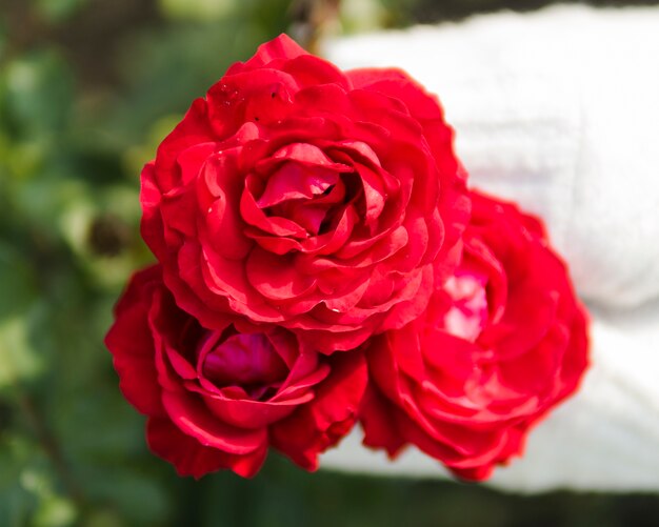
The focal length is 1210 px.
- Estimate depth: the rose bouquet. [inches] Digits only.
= 10.2
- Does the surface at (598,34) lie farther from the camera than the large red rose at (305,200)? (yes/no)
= Yes
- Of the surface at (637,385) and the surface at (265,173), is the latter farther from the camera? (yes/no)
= No
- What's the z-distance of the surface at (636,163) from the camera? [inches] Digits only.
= 13.4
